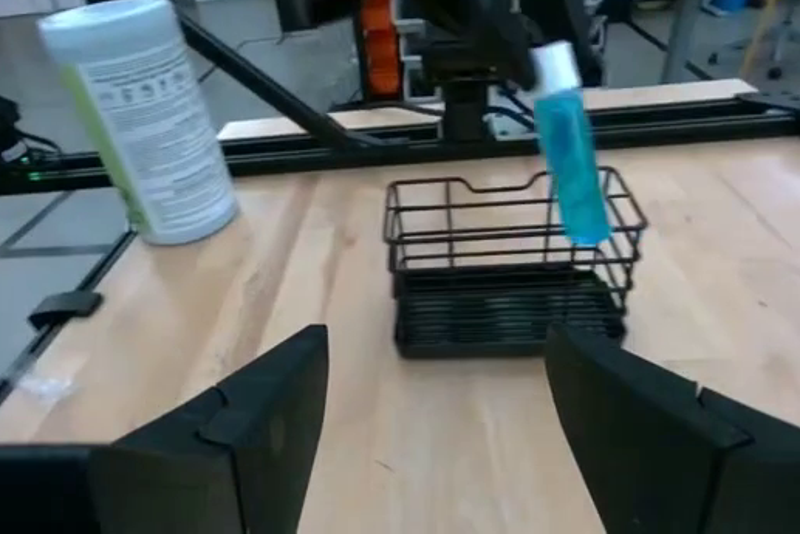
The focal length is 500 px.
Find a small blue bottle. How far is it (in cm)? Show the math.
Pixel: (559, 107)
Opposite edges: (547, 45), (587, 246)
Apparent size = sqrt((587 - 547)**2 + (246 - 45)**2) = 205 px
Physical size ~ 9.0 cm
Depth = focal length * physical size / apparent size = 500 * 9.0 / 205 = 22.0 cm
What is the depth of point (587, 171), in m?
0.222
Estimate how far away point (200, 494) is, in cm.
5.0
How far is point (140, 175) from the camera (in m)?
0.452
